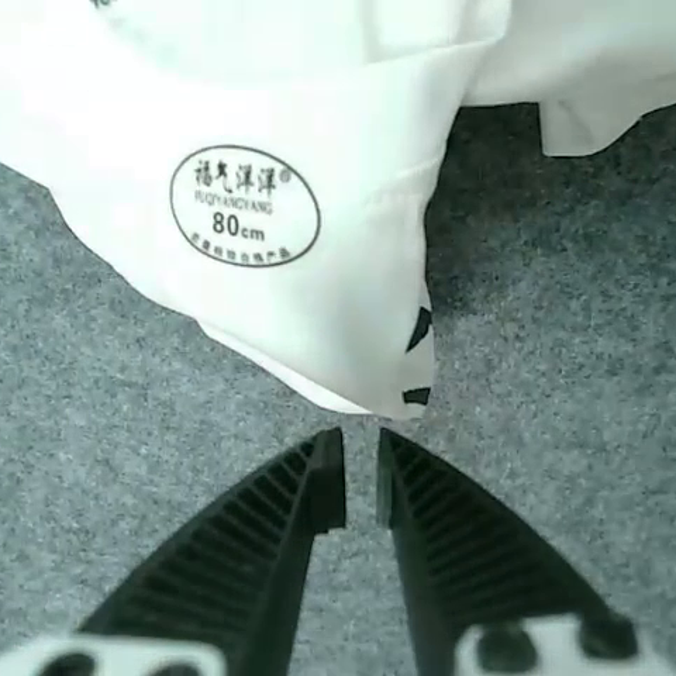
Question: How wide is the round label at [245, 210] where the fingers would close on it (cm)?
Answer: Best guess: 2.1 centimetres.

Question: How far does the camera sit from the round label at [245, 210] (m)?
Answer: About 0.115 metres.

